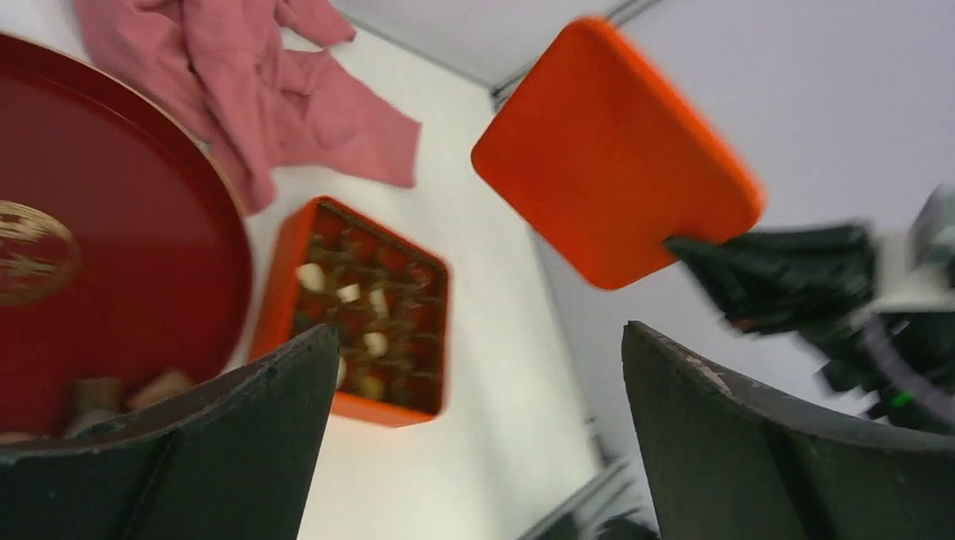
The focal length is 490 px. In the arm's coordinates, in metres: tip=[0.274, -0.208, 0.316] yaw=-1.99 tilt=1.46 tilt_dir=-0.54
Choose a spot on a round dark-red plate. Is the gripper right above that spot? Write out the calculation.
Round dark-red plate: pixel (127, 258)
Where the gripper would land: (148, 454)
Error right in the image ≈ -0.055 m
Error up in the image ≈ 0.131 m
Image right, in the arm's axes = (cos(yaw), sin(yaw)) = (cos(-1.99), sin(-1.99)) = (-0.407, -0.913)
Image up, in the arm's axes = (-sin(yaw), cos(yaw)) = (0.913, -0.407)
Move = error right × image right + error up × image up = -0.055 × (-0.407, -0.913) + 0.131 × (0.913, -0.407) = (0.142, -0.003) m
New position = tip + move = (0.274, -0.208) + (0.142, -0.003) = (0.416, -0.211) m
Distance to move = √(0.142² + (-0.003)²) = 0.142 m
Lined up (within 0.02 m)? 0.142 ≥ 0.02, so no
